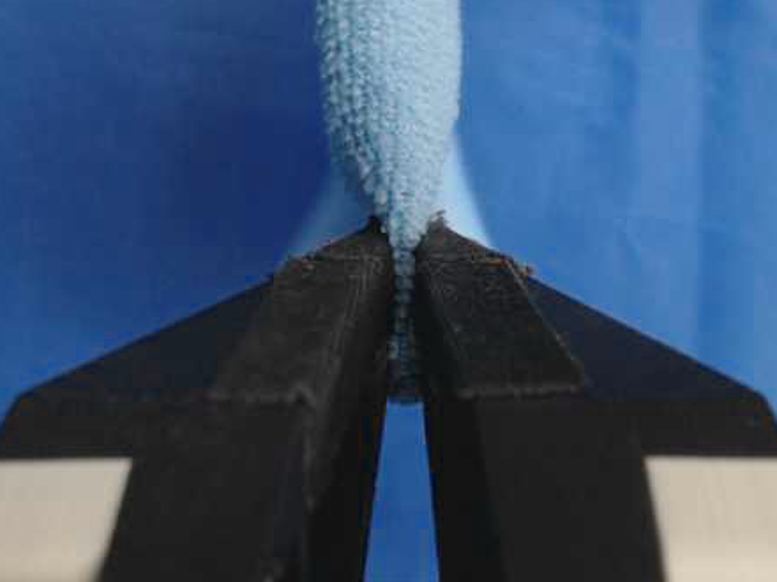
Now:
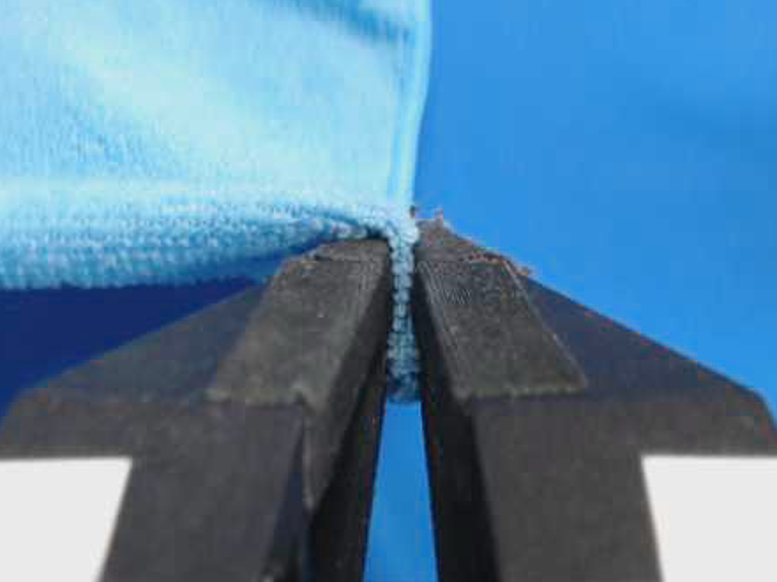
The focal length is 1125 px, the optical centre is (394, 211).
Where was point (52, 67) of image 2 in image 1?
out of view
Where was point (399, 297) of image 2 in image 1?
moved
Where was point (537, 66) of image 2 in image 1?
out of view
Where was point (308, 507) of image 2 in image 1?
on the gripper
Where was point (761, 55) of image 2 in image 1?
out of view
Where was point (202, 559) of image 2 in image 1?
on the gripper
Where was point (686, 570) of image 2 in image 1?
on the gripper
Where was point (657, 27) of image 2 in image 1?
out of view
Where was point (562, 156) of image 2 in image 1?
out of view
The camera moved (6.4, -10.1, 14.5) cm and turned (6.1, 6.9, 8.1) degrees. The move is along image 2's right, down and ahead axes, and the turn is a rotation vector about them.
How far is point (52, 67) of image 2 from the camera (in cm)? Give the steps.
Same point in image 1: out of view, so can't triangulate
Depth ~ 20.2 cm
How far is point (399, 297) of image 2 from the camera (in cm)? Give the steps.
Same point in image 1: it moved, so can't triangulate
Depth ~ 15.1 cm
